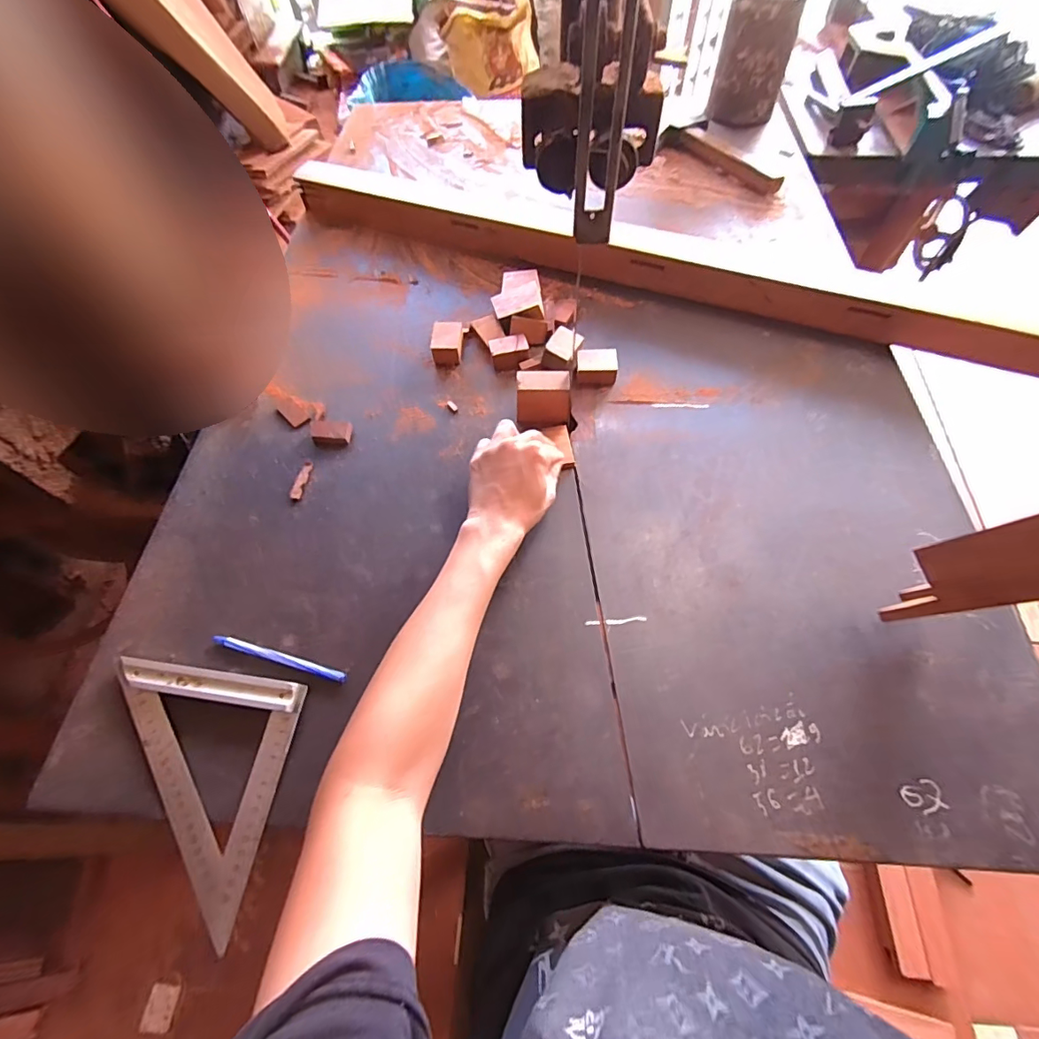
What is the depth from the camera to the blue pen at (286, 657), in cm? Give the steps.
Edges: (213, 638), (346, 679)
True size across the line of sight ≈ 13.1 cm
Size in pixels = √((346 - 213)² + (679 - 638)²) = 139 px
Focal length ≈ 490 px
Distance from the camera = focal length · true size / size in pixels = 490 · 13.1 / 139 = 46.2 cm
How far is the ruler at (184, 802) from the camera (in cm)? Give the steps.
Edges: (215, 670), (217, 956)
True size across the line of sight ≈ 23.9 cm
Size in pixels = √((217 - 215)² + (956 - 670)²) = 286 px
Distance from the camera = focal length · true size / size in pixels = 490 · 23.9 / 286 = 40.9 cm
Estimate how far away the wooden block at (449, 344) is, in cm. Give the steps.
Edges: (447, 321), (447, 367)
True size across the line of sight ≈ 6.2 cm
Size in pixels = 367 - 321 = 46 px
Distance from the camera = focal length · true size / size in pixels = 490 · 6.2 / 46 = 66.0 cm
